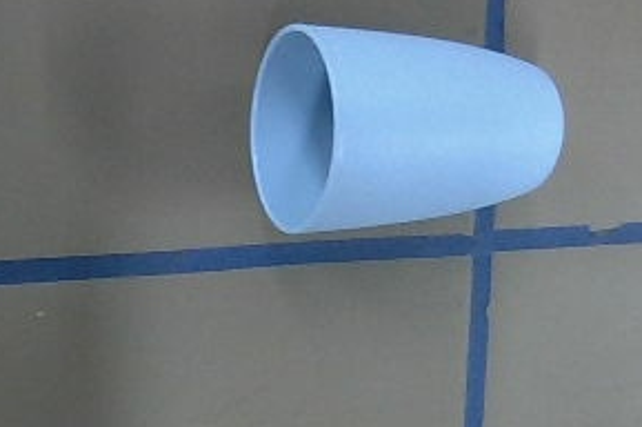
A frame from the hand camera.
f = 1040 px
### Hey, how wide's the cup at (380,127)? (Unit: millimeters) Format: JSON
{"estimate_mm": 69}

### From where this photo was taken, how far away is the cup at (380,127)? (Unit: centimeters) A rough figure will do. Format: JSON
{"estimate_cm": 37}

